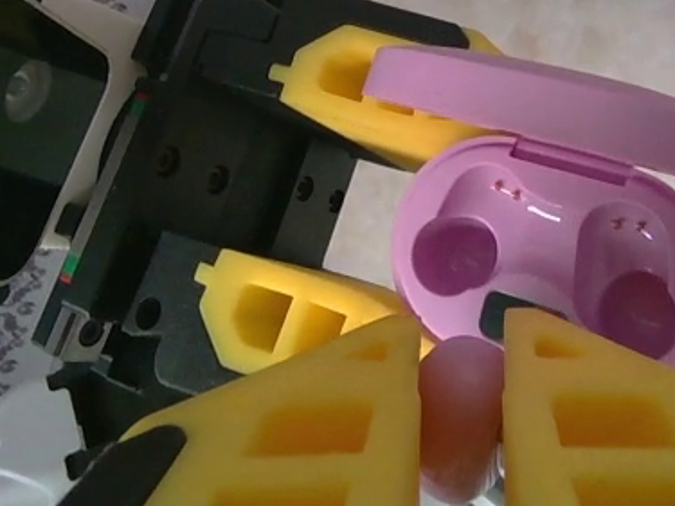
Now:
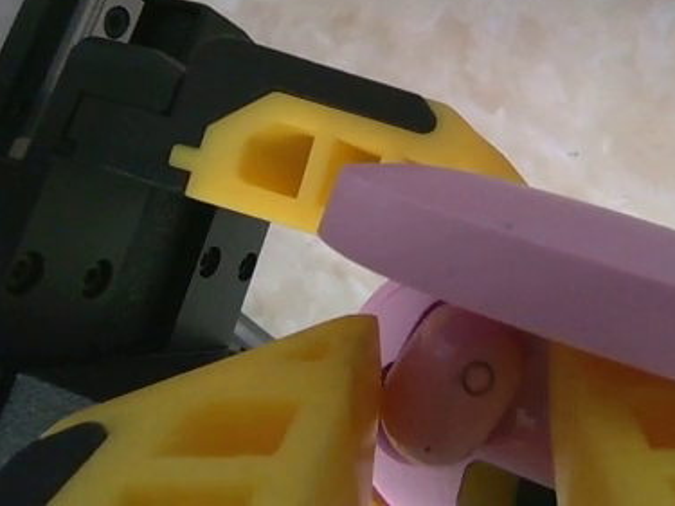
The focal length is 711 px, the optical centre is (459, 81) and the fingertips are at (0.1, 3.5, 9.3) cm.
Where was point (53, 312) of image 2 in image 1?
[186, 199]
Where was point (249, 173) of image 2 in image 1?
[326, 85]
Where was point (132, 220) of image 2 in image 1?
[244, 141]
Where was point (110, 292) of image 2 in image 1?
[227, 194]
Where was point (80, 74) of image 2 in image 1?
[205, 15]
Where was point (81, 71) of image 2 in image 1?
[206, 12]
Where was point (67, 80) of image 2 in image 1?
[196, 21]
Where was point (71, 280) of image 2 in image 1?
[199, 176]
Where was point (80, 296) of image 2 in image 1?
[205, 191]
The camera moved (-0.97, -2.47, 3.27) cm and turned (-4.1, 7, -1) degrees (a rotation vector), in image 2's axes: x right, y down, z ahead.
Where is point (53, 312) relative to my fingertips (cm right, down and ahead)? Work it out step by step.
Same point in image 1: (186, 199)
Lens distortion: small
Corrected for the turn = (186, 199) rotated by (4.1, -7, 1) degrees = (82, 147)
Parallax in y = 147 − 312 = -165 px
Pixels from centre = 147 − 81 = 66 px
Depth = (focal length × move down − pixels from centre × move ahead) / parallax = (711 × (-2.47) − 66 × 3.27) / (-165) = (-1756.17 − 215.82) / (-165) = -1971.99 / (-165) = 12.0 cm
Right of the camera = (x − centre x) × depth / focal length = (53 − 459) × 12.0 / 711 = -6.9 cm
Down from the camera = (y − centre y) × depth / focal length = (312 − 81) × 12.0 / 711 = 3.9 cm
Offset = (right, down, depth) − fingertips = (-6.9, 3.9, 12.0) − (0.1, 3.5, 9.3) = (-7.0, 0.4, 2.7) cm
Between the fingers? no
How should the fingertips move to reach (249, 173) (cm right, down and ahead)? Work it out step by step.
Same point in image 1: (326, 85)
Lens distortion: small
Corrected for the turn = (326, 85) rotated by (4.1, -7, 1) degrees = (233, 30)
Parallax in y = 30 − 173 = -143 px
Pixels from centre = 30 − 81 = -51 px
Depth = (focal length × move down − pixels from centre × move ahead) / parallax = (711 × (-2.47) − (-51) × 3.27) / (-143) = (-1756.17 − (-166.77)) / (-143) = -1589.4 / (-143) = 11.1 cm
Right of the camera = (x − centre x) × depth / focal length = (249 − 459) × 11.1 / 711 = -3.3 cm
Down from the camera = (y − centre y) × depth / focal length = (173 − 81) × 11.1 / 711 = 1.4 cm
Offset = (right, down, depth) − fingertips = (-3.3, 1.4, 11.1) − (0.1, 3.5, 9.3) = (-3.4, -2.1, 1.8) cm
Between the fingers? no
